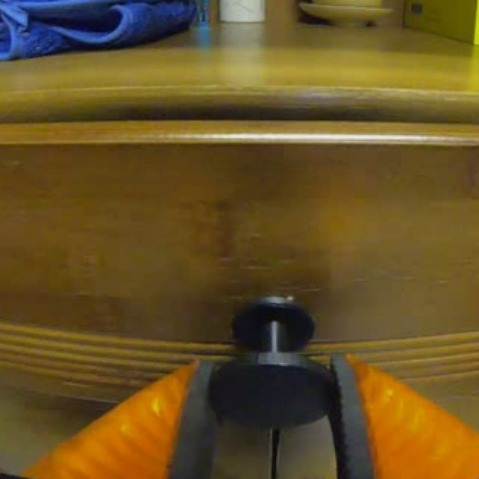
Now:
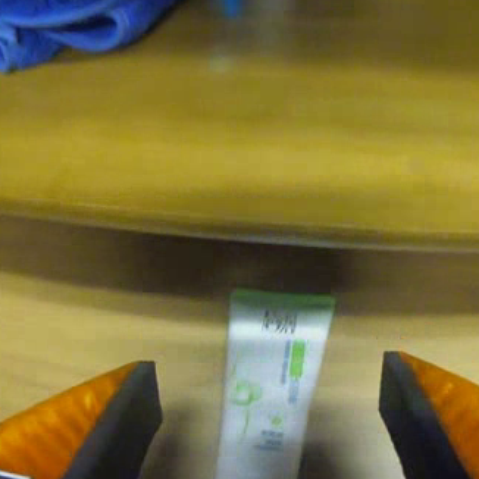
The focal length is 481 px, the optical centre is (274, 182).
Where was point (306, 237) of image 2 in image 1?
[317, 107]
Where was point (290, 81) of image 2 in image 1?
[277, 54]
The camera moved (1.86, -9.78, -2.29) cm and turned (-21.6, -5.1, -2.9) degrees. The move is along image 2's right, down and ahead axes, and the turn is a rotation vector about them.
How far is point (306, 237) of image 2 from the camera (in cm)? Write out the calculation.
Match in image 1: (317, 107)
Lens distortion: too large to triangulate
Depth by eye ≈ 14.9 cm
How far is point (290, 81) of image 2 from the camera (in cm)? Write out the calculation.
Match in image 1: (277, 54)
Lens distortion: too large to triangulate
Depth by eye ≈ 20.5 cm
